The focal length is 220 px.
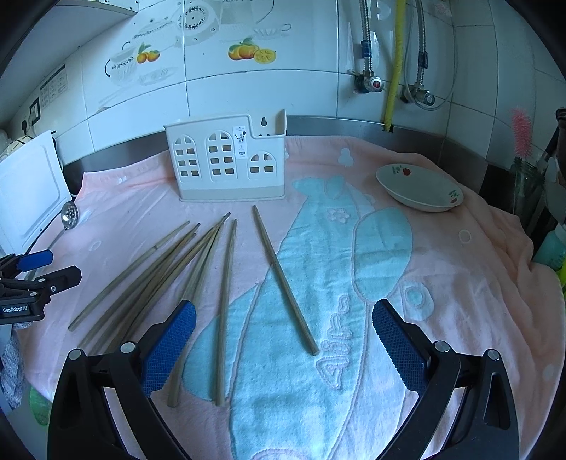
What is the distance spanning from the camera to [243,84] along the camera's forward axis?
367 mm

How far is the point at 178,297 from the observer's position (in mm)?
205

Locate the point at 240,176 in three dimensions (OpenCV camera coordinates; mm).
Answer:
(-66, -102, 327)

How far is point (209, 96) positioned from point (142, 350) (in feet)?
1.60

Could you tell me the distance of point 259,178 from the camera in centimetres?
33.3

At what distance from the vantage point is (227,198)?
1.149ft

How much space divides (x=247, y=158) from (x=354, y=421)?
1.120 ft

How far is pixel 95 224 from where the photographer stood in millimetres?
313

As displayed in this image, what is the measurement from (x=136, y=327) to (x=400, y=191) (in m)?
0.46

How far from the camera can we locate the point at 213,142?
0.29 metres

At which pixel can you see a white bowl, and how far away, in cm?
(418, 187), 37.7 cm

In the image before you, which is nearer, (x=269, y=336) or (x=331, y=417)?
(x=331, y=417)

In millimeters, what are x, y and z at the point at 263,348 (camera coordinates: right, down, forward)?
(-16, 91, 167)

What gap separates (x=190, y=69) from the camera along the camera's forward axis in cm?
33.0

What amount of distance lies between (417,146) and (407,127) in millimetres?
53

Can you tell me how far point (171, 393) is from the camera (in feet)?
0.42

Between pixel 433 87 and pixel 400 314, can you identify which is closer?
pixel 400 314

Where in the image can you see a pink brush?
[522,133]
